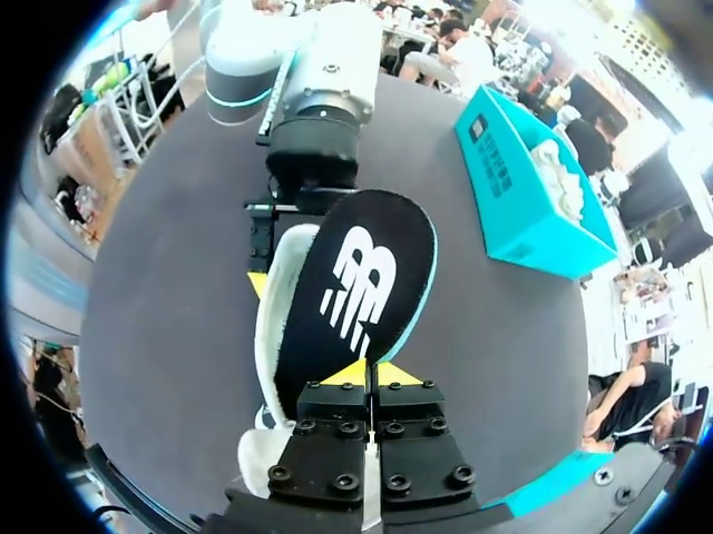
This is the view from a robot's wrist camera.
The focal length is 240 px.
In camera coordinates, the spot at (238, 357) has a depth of 8.2 inches.
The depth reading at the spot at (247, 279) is 9.4 inches.
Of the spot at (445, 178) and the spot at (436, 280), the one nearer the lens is the spot at (436, 280).
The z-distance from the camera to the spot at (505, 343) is 11.5 inches.
